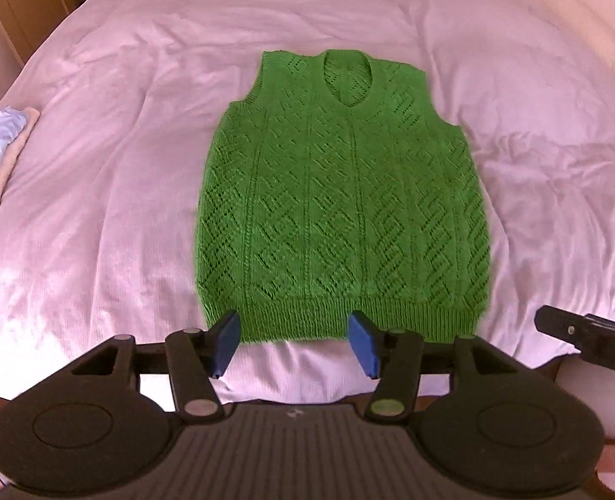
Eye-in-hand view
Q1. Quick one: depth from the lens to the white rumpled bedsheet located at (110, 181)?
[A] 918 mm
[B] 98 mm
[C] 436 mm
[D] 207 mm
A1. [C]

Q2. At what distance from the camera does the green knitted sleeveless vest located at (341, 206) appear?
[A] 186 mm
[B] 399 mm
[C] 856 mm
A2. [B]

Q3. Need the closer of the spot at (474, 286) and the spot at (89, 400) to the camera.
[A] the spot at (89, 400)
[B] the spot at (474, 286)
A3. [A]

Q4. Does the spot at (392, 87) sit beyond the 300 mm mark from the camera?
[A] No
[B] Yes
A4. [B]

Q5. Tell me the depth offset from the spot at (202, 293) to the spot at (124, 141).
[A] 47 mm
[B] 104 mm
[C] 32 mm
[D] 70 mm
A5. [B]

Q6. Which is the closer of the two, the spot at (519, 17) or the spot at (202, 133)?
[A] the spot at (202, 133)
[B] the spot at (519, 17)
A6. [A]

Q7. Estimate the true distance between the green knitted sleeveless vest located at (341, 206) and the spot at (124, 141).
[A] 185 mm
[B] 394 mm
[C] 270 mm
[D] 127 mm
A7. [B]

